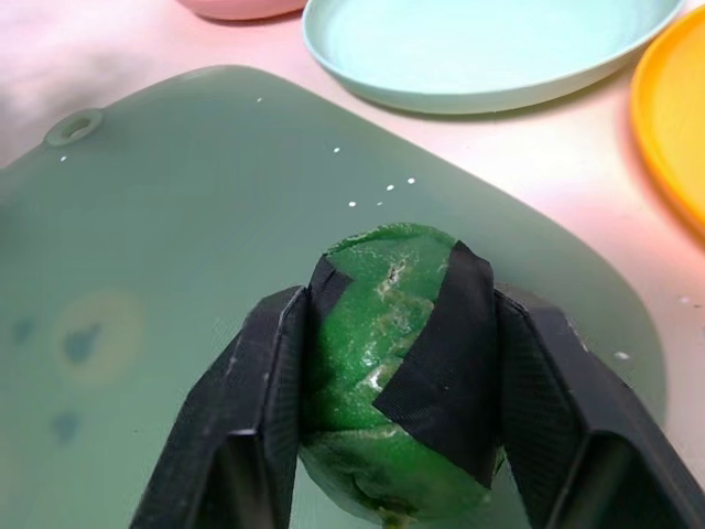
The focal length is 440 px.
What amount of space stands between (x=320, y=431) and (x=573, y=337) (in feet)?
0.142

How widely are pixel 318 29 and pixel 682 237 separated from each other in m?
0.223

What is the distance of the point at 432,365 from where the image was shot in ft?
0.229

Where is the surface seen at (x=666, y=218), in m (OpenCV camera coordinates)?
(0.115, -0.016, 0.155)

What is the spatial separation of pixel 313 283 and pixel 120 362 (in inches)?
4.52

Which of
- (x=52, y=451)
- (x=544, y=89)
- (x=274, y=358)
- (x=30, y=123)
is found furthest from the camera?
(x=30, y=123)

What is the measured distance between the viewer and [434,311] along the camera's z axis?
0.073 metres

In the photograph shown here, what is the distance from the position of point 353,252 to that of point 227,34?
28.3 centimetres

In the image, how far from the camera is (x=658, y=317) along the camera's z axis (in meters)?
0.135

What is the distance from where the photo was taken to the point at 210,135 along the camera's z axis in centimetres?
23.6

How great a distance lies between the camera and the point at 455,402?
0.230ft

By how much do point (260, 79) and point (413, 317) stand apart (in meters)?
0.229

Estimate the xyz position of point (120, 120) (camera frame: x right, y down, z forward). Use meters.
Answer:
(-0.139, -0.088, 0.265)

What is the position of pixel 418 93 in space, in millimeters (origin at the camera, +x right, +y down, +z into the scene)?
(33, -79, 201)

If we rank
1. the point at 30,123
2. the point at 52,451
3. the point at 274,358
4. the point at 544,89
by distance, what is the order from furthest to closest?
1. the point at 30,123
2. the point at 544,89
3. the point at 52,451
4. the point at 274,358

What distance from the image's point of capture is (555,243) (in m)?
0.157

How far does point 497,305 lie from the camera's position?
83 mm

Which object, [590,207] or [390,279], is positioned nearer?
[390,279]

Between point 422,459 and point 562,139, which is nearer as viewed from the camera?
point 422,459

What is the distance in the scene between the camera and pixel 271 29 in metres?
0.297

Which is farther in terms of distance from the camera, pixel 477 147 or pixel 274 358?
pixel 477 147

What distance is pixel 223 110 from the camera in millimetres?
247

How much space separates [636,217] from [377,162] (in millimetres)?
105
